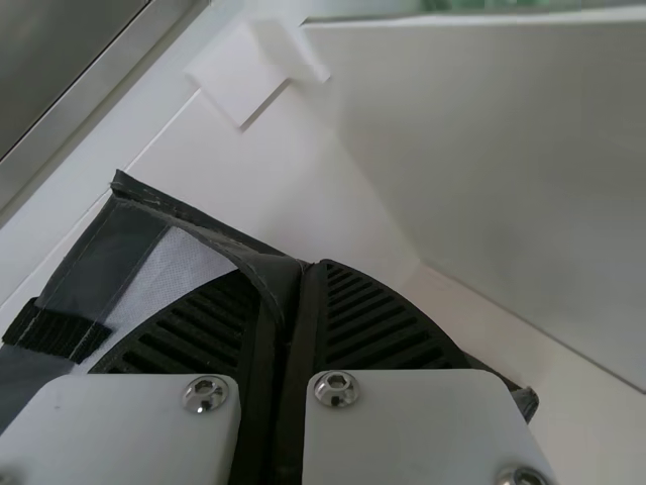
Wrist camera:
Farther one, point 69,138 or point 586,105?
I'd go with point 69,138.
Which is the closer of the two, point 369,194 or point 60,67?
Point 60,67.
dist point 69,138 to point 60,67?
Somewhere around 6.7 cm.
